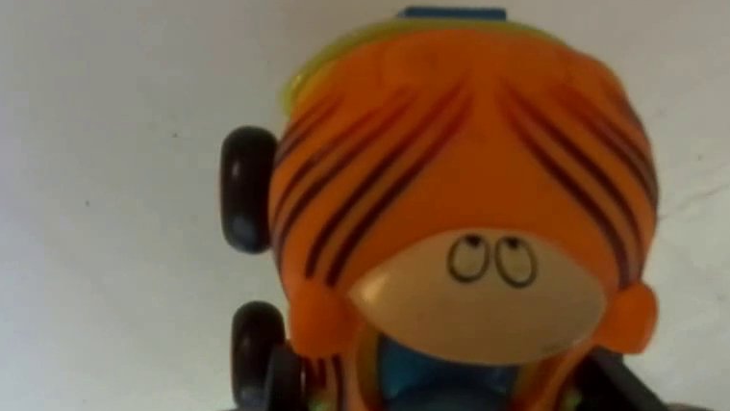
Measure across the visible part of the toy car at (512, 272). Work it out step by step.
Real size ≈ 6.6 cm
Endpoints: (278, 271), (641, 274)
Apparent size = √((641 - 278)² + (274 - 271)²) = 363 px
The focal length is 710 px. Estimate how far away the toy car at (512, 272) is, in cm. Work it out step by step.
Distance = focal length · real size / apparent size = 710 · 6.6 / 363 = 12.9 cm
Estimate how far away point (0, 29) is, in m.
0.205
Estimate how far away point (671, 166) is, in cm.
22.9
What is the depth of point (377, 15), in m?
0.210
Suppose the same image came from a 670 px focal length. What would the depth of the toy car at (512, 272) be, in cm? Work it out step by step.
Distance = focal length · real size / apparent size = 670 · 6.6 / 363 = 12.2 cm
